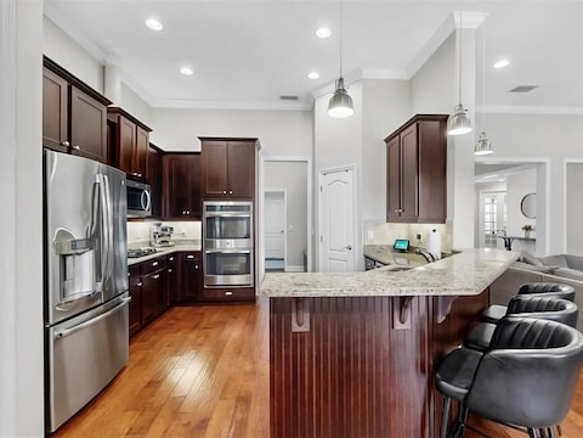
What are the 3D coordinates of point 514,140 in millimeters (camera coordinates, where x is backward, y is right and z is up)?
(-5529, 4115, 1445)

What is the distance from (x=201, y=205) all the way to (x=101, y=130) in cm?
239

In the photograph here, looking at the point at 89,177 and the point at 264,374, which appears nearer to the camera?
the point at 89,177

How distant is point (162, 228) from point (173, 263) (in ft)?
2.94

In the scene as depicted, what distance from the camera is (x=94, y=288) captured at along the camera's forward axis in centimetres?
228

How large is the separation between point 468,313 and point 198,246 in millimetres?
4196

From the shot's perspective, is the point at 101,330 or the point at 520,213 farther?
the point at 520,213

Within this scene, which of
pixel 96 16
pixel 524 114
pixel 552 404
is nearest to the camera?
pixel 552 404

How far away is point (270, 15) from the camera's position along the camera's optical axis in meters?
3.18

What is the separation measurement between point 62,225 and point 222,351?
6.25ft

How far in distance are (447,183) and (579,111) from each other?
4522 mm

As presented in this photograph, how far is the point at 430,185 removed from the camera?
3358 mm

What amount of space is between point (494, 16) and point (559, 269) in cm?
275

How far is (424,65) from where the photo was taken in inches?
156

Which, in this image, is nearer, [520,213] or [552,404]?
[552,404]

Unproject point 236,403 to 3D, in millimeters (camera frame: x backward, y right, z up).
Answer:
(-2279, -400, -1350)

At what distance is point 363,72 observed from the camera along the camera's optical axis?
14.5 feet

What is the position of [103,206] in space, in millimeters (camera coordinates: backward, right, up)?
(-2345, -1389, 95)

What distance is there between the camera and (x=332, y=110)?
245cm

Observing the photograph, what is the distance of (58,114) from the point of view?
2299 millimetres

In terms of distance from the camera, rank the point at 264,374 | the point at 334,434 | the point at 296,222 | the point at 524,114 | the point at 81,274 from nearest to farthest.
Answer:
the point at 334,434
the point at 81,274
the point at 264,374
the point at 524,114
the point at 296,222

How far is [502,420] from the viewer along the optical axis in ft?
4.03

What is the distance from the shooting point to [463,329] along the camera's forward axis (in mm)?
1986
